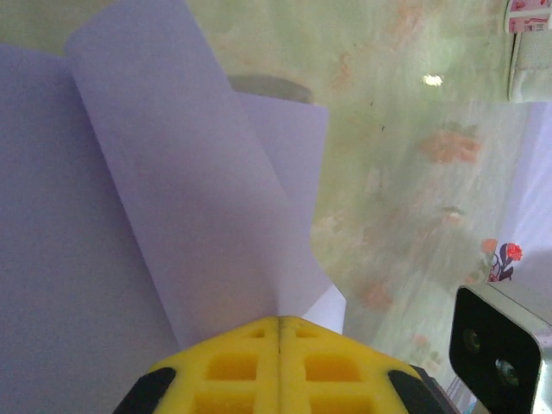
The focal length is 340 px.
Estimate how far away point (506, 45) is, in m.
0.310
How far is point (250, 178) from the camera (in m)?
0.083
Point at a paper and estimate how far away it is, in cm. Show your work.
Location: (219, 230)
Opposite edges: (120, 196), (257, 138)
Size in pixels = √((257 - 120)² + (196 - 138)²) = 149 px
Physical size ≈ 3.4 cm
Depth = focal length × physical size / size in pixels = 340 × 3.4 / 149 = 7.8 cm
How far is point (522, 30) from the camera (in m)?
0.285
